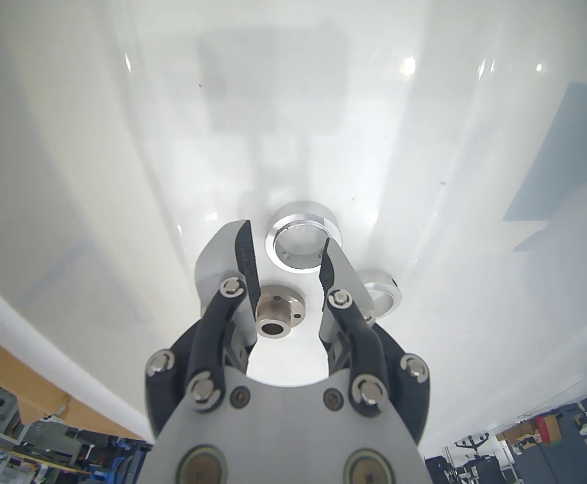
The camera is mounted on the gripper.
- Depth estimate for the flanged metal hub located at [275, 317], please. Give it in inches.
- approx. 6.9 inches
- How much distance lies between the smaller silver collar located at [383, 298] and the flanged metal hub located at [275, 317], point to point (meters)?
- approx. 0.090 meters
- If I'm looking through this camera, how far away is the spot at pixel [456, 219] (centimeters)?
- approx. 14.1 centimeters
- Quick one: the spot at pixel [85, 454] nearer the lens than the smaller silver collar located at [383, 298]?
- no
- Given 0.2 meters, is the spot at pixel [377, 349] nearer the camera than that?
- yes
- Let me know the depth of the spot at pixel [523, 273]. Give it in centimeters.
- approx. 17.2 centimeters
